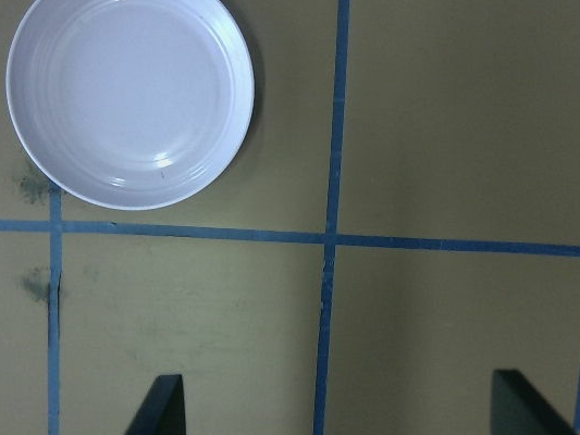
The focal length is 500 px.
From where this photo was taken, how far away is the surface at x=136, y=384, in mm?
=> 458 mm
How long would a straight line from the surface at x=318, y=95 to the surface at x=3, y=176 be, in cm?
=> 27.9 cm
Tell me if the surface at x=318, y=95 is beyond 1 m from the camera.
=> no
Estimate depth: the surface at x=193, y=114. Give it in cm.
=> 42.5 cm
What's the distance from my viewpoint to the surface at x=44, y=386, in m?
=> 0.459 m
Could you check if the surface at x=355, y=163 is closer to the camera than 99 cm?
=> yes
